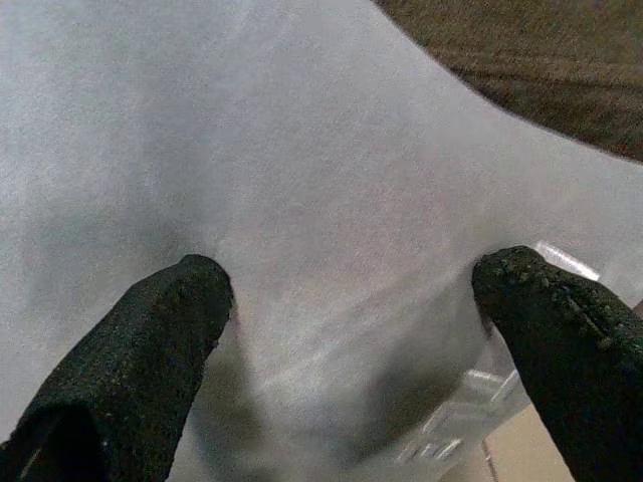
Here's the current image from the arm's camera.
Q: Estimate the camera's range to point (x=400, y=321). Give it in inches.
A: Maybe 4.2 inches.
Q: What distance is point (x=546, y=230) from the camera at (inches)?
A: It's 4.3 inches away.
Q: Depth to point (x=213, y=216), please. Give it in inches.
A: 3.9 inches.
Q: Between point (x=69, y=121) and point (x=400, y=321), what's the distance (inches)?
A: 3.7 inches
